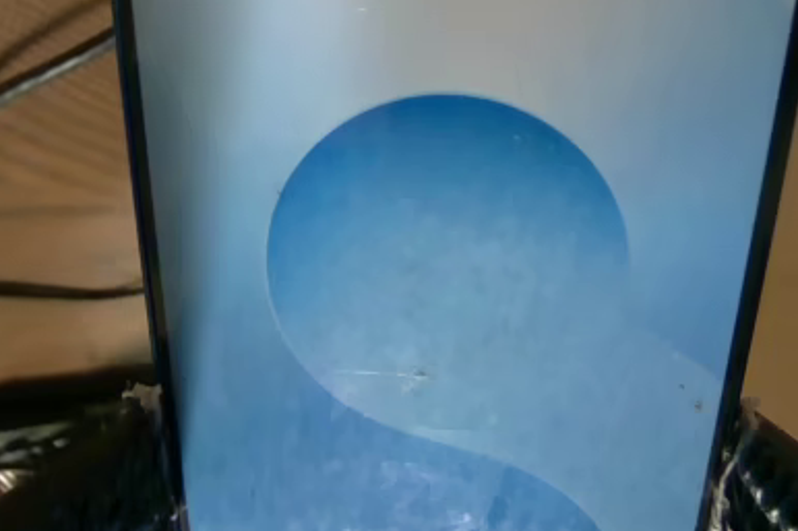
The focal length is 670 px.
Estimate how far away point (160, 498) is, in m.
0.089
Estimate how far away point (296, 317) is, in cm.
8.3
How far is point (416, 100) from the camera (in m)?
0.074
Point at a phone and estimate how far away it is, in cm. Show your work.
Pixel: (462, 32)
Endpoints: (137, 206), (776, 206)
Span in the image = 776 - 137 = 639 px
Real span ≈ 7.5 cm
Depth = focal length · real span / span in the image = 670 · 7.5 / 639 = 7.9 cm
